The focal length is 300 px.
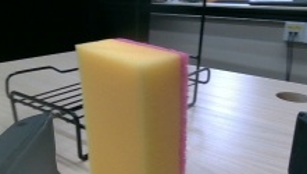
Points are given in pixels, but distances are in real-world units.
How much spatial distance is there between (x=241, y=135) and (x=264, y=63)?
3.946 ft

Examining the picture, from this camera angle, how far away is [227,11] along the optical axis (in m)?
1.434

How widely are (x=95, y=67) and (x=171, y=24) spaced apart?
1.544 metres

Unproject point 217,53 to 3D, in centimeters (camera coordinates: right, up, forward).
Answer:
(32.6, 16.8, 157.3)

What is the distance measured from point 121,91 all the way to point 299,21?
1.294 m

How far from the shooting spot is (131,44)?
0.180 m

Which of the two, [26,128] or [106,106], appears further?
[106,106]

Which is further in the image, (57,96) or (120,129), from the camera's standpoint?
(57,96)

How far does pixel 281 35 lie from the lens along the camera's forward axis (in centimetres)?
135.2

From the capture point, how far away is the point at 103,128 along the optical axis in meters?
0.180

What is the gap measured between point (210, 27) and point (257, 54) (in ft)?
0.912

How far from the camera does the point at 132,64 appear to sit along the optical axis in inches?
5.66

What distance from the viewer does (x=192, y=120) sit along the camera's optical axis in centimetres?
35.2

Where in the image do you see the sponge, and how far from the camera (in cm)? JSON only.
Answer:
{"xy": [135, 133], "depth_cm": 15.3}

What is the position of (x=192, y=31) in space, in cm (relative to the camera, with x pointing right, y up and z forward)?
(20.3, 28.9, 161.4)

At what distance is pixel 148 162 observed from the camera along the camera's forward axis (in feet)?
0.505

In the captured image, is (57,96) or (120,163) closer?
(120,163)

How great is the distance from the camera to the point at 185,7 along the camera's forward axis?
148.9cm
